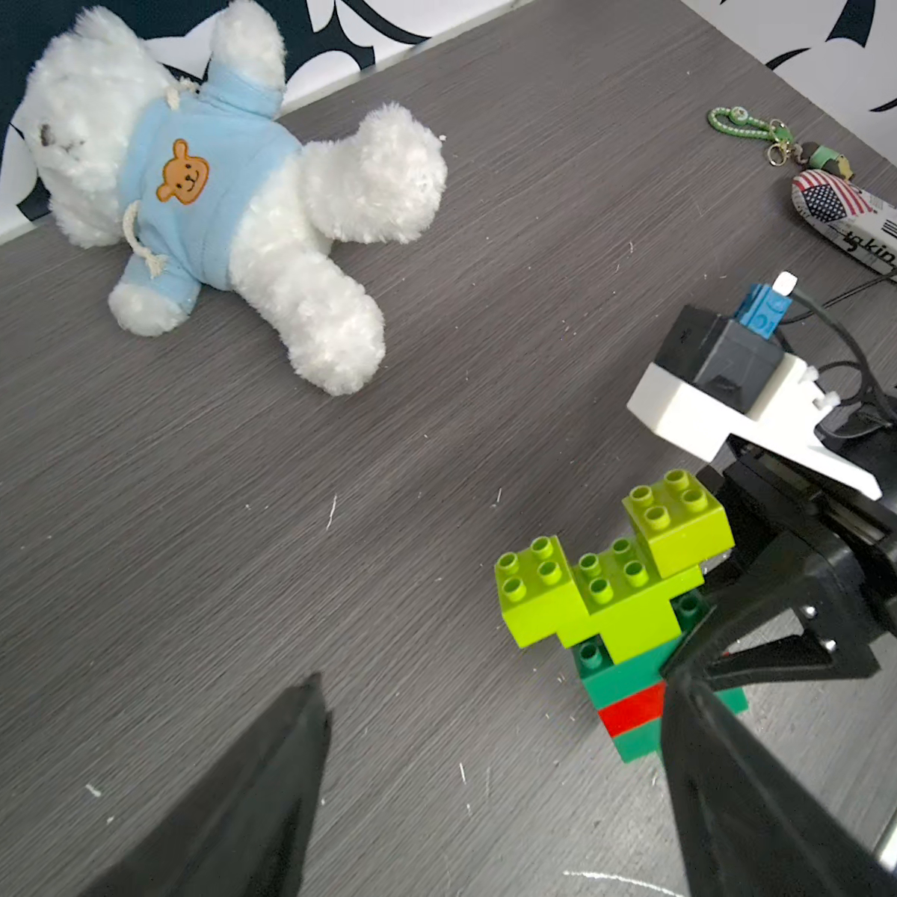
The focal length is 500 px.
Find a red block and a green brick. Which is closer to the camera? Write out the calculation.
Red block: pixel (633, 711), depth ~ 21.7 cm
Green brick: pixel (678, 515), depth ~ 19.0 cm
Compare the depths: 19.0 < 21.7
Answer: green brick
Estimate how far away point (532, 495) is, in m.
0.37
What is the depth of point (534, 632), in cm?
19.6
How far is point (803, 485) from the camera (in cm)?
20.6
